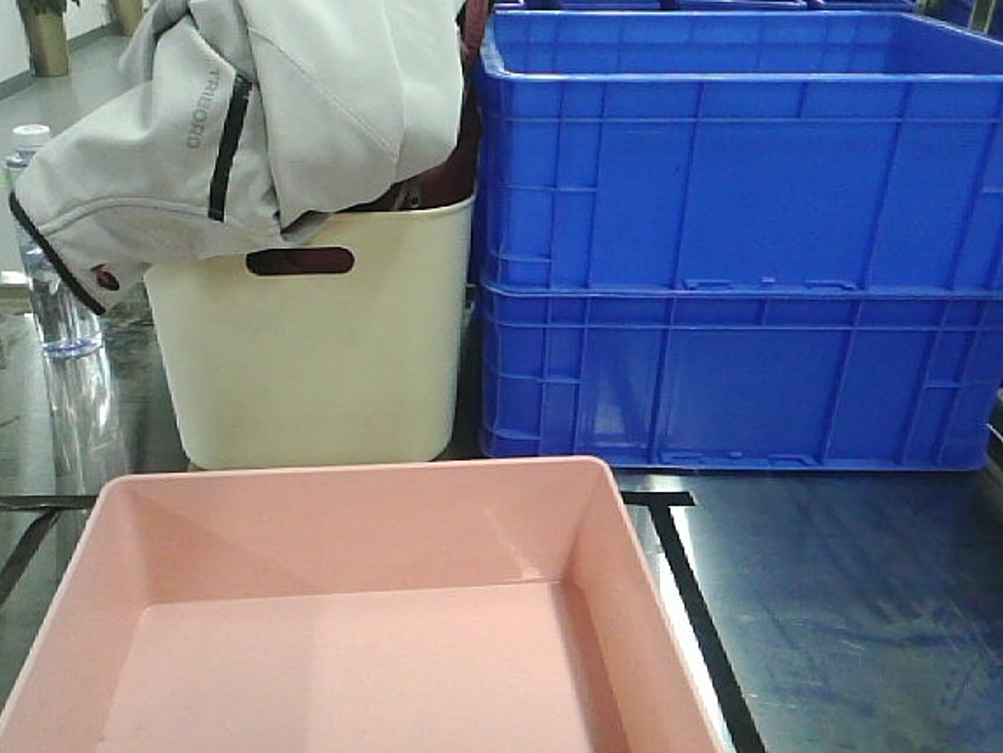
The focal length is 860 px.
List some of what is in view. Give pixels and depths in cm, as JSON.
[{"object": "pink plastic bin", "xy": [457, 605], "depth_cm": 58.6}, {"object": "clear water bottle", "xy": [63, 337], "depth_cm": 89.0}, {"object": "dark red garment", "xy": [454, 182], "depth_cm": 63.9}, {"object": "cream plastic basket", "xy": [363, 366], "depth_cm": 66.3}, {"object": "grey jacket", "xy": [280, 72], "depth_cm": 48.4}]
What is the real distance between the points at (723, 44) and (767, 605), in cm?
54.8
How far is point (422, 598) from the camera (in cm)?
59.0
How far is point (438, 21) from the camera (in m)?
0.56
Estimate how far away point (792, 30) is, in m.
0.86
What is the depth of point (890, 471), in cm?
70.8
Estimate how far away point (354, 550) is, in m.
0.58
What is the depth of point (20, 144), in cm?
81.5
